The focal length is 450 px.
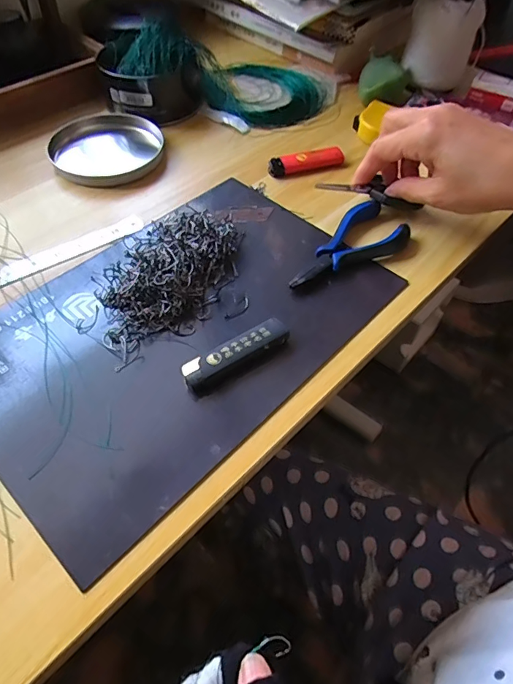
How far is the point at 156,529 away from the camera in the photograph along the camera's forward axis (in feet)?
0.80

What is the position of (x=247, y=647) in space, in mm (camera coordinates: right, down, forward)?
(-5, 161, 237)

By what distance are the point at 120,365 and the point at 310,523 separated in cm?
33.9

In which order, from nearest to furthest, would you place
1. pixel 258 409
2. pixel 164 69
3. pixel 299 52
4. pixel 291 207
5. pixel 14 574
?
1. pixel 14 574
2. pixel 258 409
3. pixel 291 207
4. pixel 164 69
5. pixel 299 52

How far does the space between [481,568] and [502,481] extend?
0.73 meters

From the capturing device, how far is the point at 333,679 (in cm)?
89.1

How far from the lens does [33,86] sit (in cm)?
46.9

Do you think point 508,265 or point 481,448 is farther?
point 508,265

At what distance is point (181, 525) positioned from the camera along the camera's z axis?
24.7 cm

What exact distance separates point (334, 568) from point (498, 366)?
103.6cm

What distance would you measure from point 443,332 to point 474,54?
959mm

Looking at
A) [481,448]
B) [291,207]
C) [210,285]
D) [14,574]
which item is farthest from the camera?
[481,448]

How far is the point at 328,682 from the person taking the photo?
0.90m

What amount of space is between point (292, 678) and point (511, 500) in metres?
0.64

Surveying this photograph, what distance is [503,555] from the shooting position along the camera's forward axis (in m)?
0.47

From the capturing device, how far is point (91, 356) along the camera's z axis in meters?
0.31

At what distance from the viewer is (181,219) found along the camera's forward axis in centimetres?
37.0

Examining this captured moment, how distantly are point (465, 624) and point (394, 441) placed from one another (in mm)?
782

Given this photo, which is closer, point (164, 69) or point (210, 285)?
point (210, 285)

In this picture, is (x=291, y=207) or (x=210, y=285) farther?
(x=291, y=207)

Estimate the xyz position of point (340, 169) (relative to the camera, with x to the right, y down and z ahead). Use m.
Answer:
(0.085, -0.173, 0.452)

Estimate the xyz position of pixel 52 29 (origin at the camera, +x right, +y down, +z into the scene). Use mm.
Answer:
(-253, -389, 560)

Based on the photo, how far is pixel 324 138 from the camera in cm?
49.2
